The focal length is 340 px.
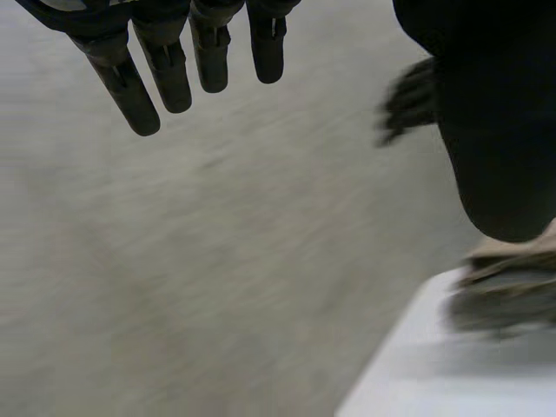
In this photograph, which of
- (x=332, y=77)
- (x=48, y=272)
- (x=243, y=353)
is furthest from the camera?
(x=332, y=77)

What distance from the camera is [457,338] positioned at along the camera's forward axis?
24.35 inches

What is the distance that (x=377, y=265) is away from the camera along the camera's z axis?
0.865m

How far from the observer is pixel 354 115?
104.7 centimetres

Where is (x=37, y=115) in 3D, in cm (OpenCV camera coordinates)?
(-44.2, -17.5, 61.9)

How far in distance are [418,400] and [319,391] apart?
198mm

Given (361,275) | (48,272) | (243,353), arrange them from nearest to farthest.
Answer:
1. (48,272)
2. (243,353)
3. (361,275)

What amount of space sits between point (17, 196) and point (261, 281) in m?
0.454

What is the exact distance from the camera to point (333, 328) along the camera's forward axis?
738mm

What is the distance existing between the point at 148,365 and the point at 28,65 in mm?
601

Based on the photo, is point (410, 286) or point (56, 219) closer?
point (56, 219)

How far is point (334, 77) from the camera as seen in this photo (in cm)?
107.3

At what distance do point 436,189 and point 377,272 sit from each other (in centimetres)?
42.3

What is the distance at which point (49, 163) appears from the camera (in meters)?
0.599

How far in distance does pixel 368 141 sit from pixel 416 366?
0.644m

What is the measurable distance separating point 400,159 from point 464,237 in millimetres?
321

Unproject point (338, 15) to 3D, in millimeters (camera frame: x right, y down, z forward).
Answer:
(216, -712, 1227)

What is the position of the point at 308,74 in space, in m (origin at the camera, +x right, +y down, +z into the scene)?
(0.090, -0.413, 1.023)

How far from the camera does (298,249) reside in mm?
772

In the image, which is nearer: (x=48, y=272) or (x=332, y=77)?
(x=48, y=272)

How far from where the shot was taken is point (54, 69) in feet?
2.184

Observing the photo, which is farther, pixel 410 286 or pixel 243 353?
pixel 410 286

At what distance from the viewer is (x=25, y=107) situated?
61.5 cm
